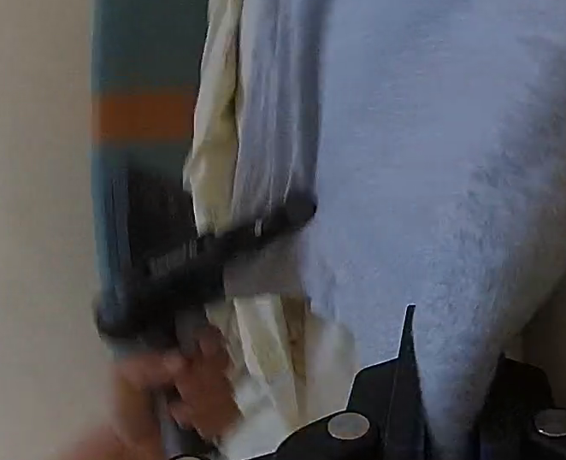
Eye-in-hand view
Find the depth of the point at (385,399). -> 3.7 in
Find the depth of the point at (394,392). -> 3.8 in
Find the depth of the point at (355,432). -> 3.3 in
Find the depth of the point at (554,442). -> 2.8 in
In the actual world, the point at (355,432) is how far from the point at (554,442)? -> 1.3 in
